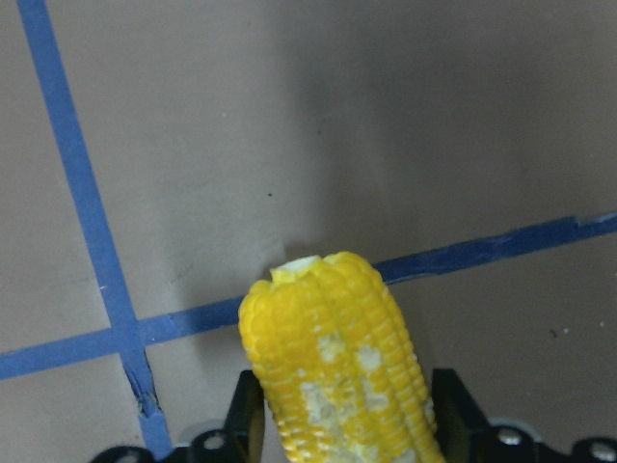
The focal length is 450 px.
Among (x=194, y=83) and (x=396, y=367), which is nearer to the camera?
(x=396, y=367)

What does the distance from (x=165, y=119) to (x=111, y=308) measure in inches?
2.88

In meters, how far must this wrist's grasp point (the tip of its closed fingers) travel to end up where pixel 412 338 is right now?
0.032

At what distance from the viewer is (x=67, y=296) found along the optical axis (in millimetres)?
167

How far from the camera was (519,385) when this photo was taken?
17.4 cm

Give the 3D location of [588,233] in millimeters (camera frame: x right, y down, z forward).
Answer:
(105, 0, 170)

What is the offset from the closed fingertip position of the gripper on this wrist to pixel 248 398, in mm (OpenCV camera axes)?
(-31, -8, -27)

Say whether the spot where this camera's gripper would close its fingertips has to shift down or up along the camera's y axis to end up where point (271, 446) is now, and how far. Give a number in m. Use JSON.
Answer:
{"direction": "down", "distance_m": 0.025}

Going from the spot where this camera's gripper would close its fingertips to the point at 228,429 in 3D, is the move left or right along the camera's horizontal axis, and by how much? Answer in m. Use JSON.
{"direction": "left", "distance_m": 0.034}

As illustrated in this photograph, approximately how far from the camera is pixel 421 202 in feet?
0.548

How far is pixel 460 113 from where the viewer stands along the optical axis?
0.165m

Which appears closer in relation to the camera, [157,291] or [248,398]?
[248,398]

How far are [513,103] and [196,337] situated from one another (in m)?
0.147

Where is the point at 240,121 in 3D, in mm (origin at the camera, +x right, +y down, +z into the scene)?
(-26, -41, 163)

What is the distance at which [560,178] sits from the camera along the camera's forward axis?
0.550ft

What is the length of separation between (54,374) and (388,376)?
5.05 inches

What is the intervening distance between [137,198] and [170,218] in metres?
0.014

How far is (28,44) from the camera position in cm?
15.9

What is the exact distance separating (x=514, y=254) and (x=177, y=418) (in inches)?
5.62

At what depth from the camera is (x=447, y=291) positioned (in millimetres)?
170

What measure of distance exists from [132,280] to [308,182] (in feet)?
0.246

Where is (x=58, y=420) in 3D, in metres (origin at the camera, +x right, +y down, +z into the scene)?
(-0.097, 0.071, 0.170)

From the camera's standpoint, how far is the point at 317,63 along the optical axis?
162mm

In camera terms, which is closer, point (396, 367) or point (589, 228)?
point (396, 367)

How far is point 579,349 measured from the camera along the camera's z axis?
17.3cm
